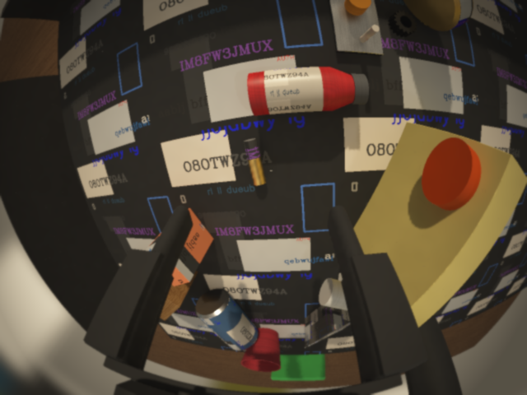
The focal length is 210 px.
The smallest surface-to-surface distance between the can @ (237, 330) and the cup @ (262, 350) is 12 mm.
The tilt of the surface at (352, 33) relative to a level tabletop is 0°.
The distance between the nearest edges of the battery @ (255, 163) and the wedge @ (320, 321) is 235 mm.
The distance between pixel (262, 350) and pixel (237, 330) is 78 mm.
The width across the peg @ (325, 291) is 24 mm.
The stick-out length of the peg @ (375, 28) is 39 mm.
